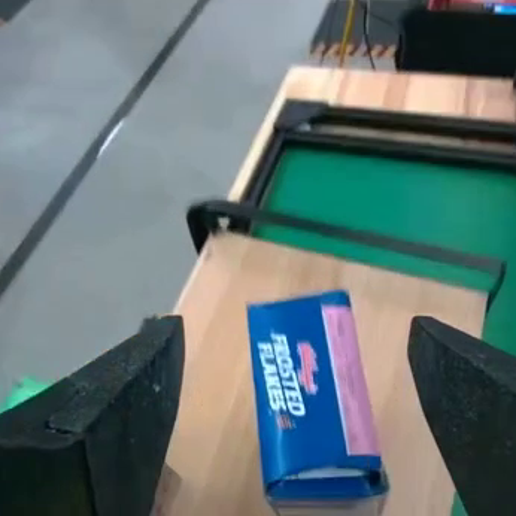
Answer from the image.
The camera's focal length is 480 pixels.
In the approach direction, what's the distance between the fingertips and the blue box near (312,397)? 4.4 centimetres
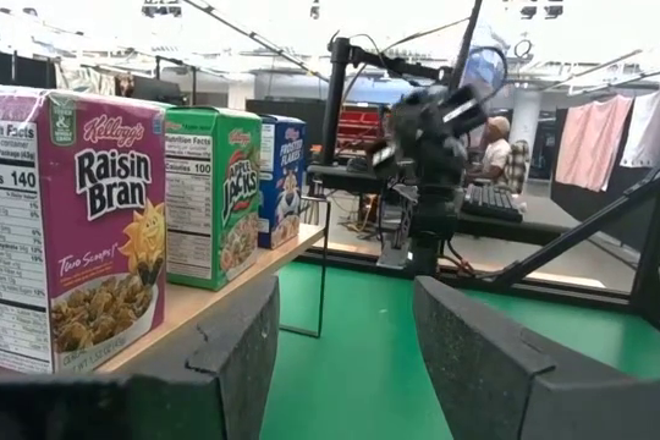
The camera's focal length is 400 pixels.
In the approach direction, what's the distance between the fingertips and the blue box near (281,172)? 26.9 centimetres
